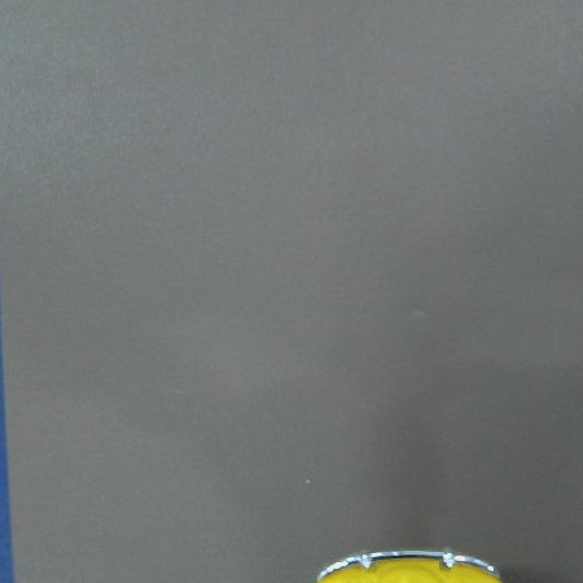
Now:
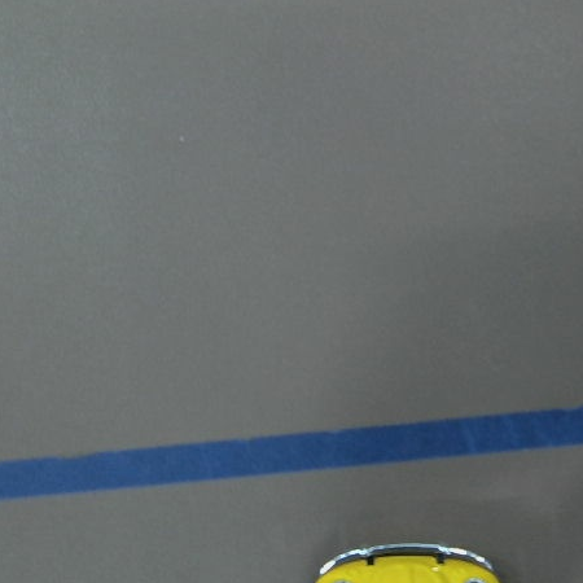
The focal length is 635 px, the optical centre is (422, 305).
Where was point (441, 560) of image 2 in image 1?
moved
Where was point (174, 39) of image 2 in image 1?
[297, 375]
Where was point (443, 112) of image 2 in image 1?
[552, 459]
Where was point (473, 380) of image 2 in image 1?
out of view
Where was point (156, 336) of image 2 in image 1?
out of view
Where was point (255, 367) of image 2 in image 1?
out of view
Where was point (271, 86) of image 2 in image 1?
[390, 426]
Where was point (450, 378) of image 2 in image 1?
out of view
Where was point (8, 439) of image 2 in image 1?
out of view
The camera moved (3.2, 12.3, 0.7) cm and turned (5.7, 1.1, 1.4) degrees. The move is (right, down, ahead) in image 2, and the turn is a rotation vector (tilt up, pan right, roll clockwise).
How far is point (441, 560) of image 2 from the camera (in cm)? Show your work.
In image 1: it moved, so can't triangulate
Depth by eye ≈ 15.3 cm
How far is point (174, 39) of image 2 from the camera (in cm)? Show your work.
In image 1: (297, 375)
Lens distortion: small
With the camera's turn undone = (297, 375) rotated by (-5.7, -1.1, -1.4) degrees = (285, 444)
Parallax in y = 444 - 39 = 405 px
Pixels from centre = 444 - 305 = 139 px
Depth = (focal length * move down - pixels from centre * move ahead) / parallax = (635 * 12.3 - 139 * 0.7) / 405 = (7810.5 - 97.3) / 405 = 7713.2 / 405 = 19.0 cm
